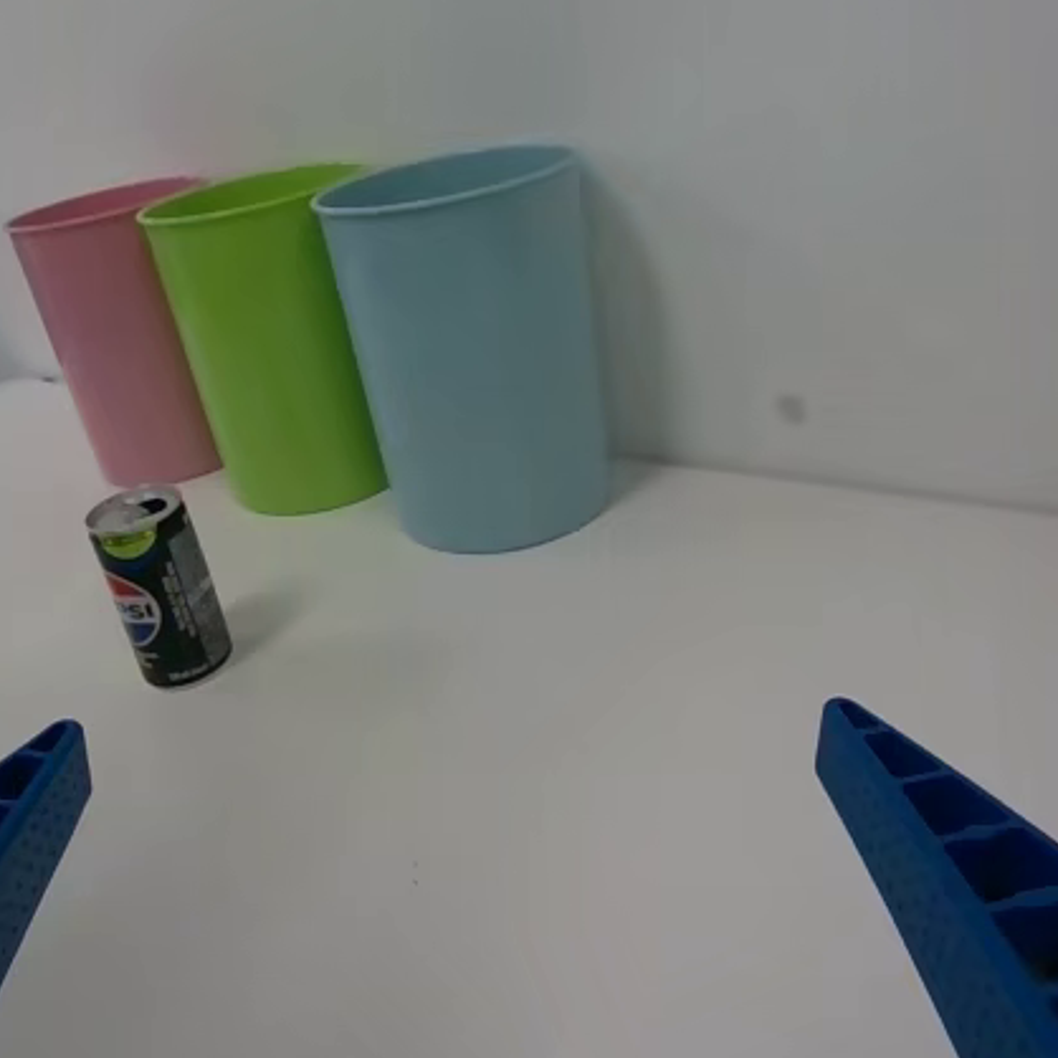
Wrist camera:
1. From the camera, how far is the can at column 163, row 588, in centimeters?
52.4 centimeters
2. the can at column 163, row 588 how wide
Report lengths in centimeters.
5.1 centimeters
